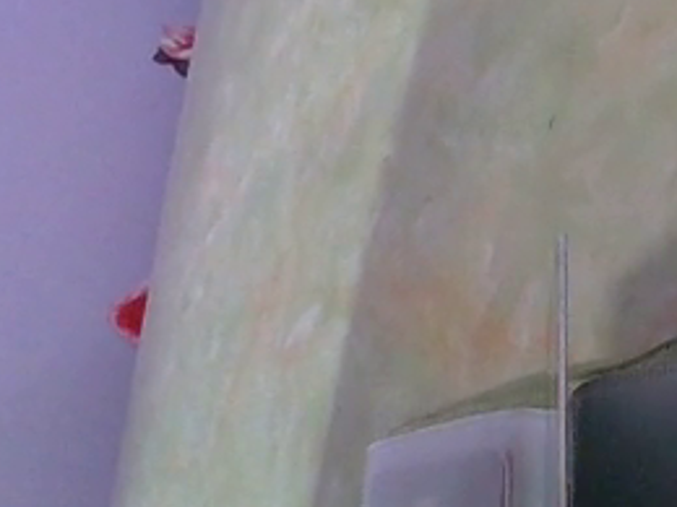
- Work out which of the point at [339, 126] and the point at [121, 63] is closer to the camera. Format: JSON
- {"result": "point at [339, 126]"}
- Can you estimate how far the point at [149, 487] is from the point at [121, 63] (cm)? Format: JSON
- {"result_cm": 31.5}
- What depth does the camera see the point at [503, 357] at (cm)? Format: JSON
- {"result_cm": 17.3}
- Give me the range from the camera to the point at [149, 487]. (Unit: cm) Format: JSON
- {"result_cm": 46.0}
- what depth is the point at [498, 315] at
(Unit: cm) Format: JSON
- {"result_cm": 17.7}
